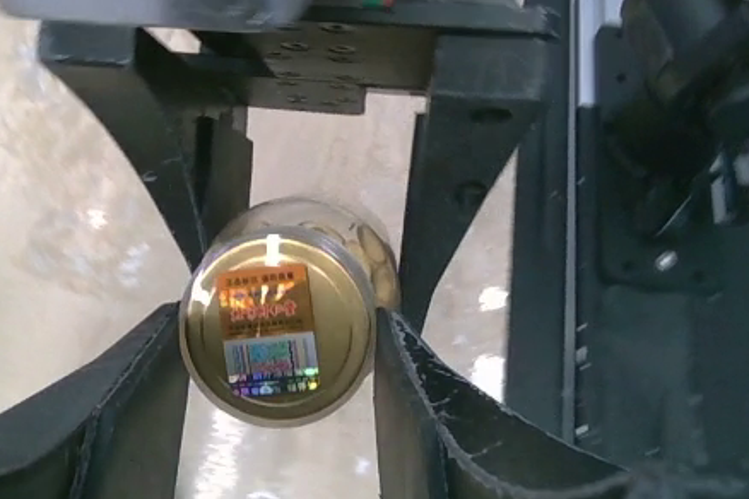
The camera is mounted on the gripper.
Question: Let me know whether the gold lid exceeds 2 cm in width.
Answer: Yes

